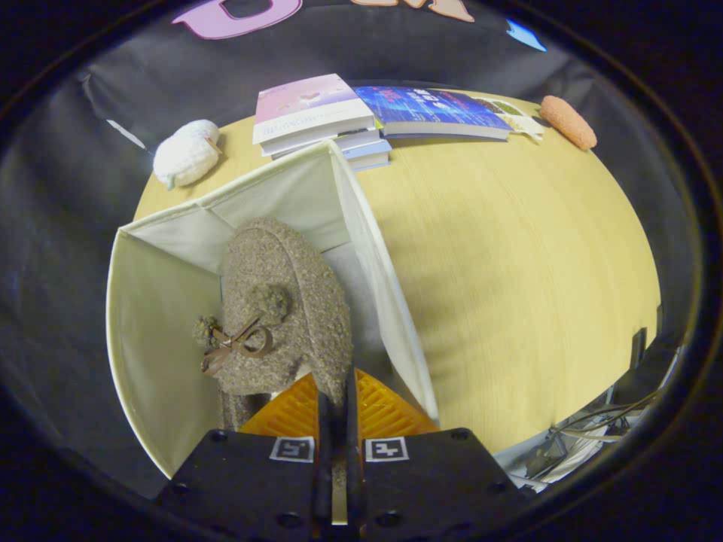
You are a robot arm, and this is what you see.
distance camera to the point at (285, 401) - 9.7cm
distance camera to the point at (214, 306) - 24.7cm
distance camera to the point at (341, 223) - 22.8cm
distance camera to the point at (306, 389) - 10.9cm
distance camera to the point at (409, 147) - 35.0cm
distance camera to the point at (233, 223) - 17.5cm
